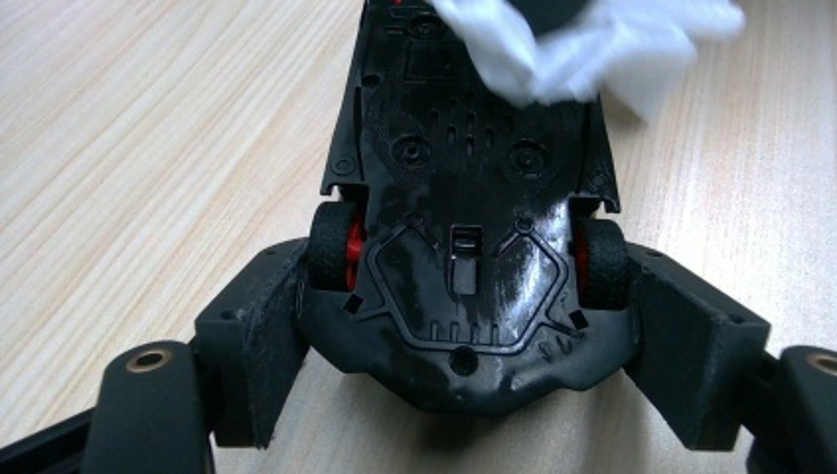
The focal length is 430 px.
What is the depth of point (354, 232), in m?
0.09
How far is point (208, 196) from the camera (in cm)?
15.7
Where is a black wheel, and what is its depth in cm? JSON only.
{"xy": [601, 249], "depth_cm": 7.9}
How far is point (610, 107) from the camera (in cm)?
14.4
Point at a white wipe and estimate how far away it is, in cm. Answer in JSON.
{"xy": [622, 48], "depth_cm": 10.3}
